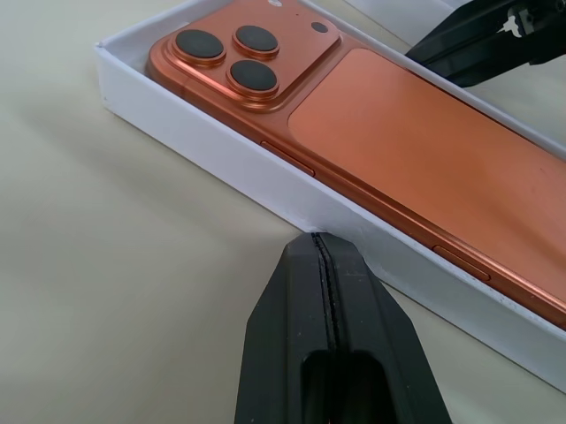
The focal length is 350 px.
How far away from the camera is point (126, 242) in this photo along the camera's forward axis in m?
0.09

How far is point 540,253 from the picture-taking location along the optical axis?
93mm

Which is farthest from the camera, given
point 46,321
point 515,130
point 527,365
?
point 515,130

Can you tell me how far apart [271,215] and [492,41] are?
121 mm

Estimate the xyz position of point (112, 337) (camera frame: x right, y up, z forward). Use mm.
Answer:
(-37, -27, 76)

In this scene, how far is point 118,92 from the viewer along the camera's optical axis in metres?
0.10

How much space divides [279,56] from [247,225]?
0.174ft

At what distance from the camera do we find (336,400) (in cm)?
6.0

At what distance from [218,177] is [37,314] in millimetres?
55

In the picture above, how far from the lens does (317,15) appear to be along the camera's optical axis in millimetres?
138

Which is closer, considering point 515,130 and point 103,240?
point 103,240

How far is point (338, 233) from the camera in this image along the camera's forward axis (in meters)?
0.09

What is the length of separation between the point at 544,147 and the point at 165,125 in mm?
140

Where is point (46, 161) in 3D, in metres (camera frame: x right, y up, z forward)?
(-0.064, 0.014, 0.092)

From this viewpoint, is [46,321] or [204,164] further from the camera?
[204,164]

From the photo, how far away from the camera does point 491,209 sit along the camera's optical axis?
97 mm

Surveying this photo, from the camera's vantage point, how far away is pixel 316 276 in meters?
0.07

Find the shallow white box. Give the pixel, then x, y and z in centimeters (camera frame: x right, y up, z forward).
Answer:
[211, 163], at (-2.0, 1.4, 9.9)
